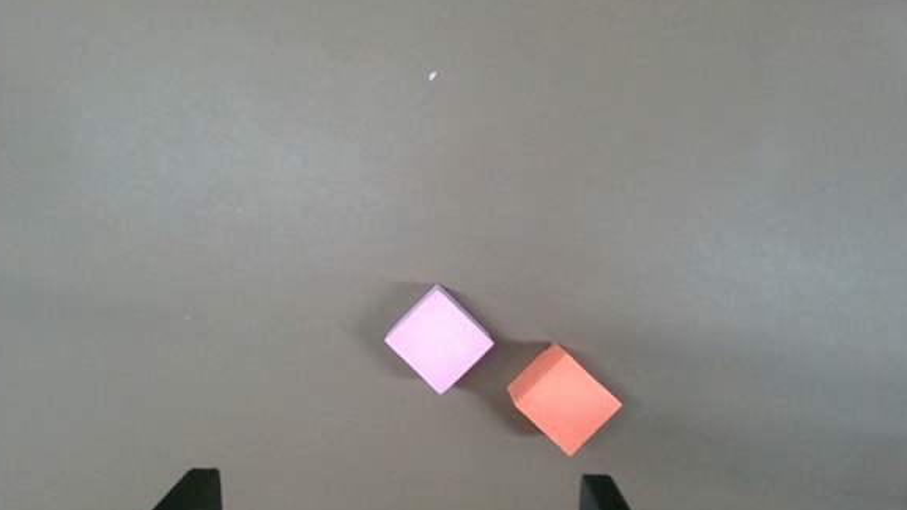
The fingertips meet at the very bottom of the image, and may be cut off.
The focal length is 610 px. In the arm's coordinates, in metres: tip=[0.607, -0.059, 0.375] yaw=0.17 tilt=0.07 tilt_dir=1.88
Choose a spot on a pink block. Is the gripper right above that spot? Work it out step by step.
Pink block: at (436, 339)
Going straight down, the gripper lands at: (432, 348)
Gap right in the image ≈ 0.004 m
Gap up in the image ≈ 0.008 m
Image right, in the arm's axes = (cos(yaw), sin(yaw)) = (cos(0.17), sin(0.17)) = (0.986, 0.169)
Image up, in the arm's axes = (-sin(yaw), cos(yaw)) = (-0.169, 0.986)
Move = gap right × image right + gap up × image up = 0.004 × (0.986, 0.169) + 0.008 × (-0.169, 0.986) = (0.003, 0.009) m
New position = tip + move = (0.607, -0.059) + (0.003, 0.009) = (0.610, -0.050) m
Length of the move = √(0.003² + 0.009²) = 0.009 m
Lined up (within 0.02 m)? 0.009 < 0.02, so yes
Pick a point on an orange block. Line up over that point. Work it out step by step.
Orange block: at (555, 391)
Going straight down, the gripper lands at: (432, 348)
Gap right in the image ≈ 0.097 m
Gap up in the image ≈ -0.036 m
Image right, in the arm's axes = (cos(yaw), sin(yaw)) = (cos(0.17), sin(0.17)) = (0.986, 0.169)
Image up, in the arm's axes = (-sin(yaw), cos(yaw)) = (-0.169, 0.986)
Move = gap right × image right + gap up × image up = 0.097 × (0.986, 0.169) + (-0.036) × (-0.169, 0.986) = (0.102, -0.019) m
New position = tip + move = (0.607, -0.059) + (0.102, -0.019) = (0.709, -0.078) m
Length of the move = √(0.102² + (-0.019)²) = 0.104 m
Lined up before the move (within 0.02 m)? 0.104 ≥ 0.02, so no
